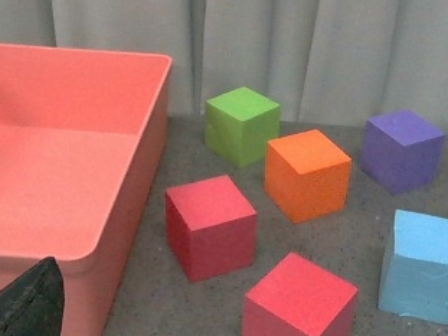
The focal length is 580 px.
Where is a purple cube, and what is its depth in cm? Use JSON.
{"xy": [401, 146], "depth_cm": 58.4}
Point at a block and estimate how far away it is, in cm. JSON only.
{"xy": [298, 310], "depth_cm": 39.4}
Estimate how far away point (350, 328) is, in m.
0.433
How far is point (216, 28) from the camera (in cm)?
66.2
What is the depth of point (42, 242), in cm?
51.5
